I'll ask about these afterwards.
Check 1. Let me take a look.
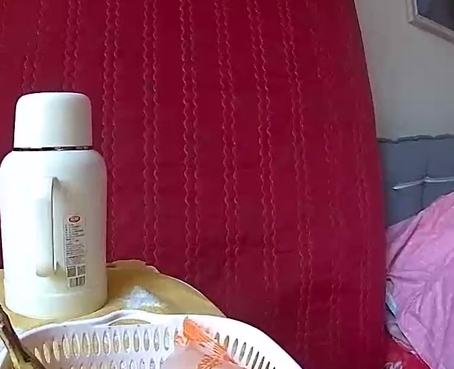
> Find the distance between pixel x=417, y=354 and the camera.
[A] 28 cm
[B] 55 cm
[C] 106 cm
C
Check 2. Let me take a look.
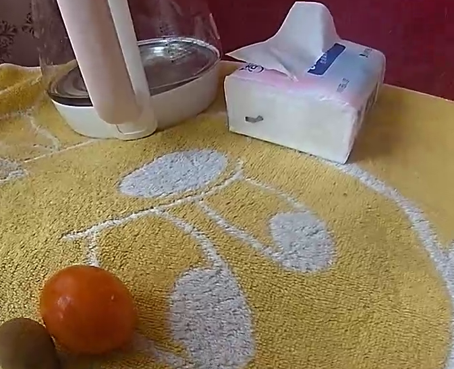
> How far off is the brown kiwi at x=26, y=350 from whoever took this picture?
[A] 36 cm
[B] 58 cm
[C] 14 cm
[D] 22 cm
C
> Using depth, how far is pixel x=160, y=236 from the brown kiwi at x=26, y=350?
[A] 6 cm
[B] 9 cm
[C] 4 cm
B
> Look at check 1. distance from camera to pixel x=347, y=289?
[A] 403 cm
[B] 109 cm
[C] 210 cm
B
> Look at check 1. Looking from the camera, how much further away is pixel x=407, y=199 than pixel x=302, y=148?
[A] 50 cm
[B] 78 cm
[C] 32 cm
C
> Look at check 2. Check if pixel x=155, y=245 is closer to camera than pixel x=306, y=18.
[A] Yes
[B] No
A
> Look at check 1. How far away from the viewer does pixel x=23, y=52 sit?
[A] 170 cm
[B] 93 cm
B
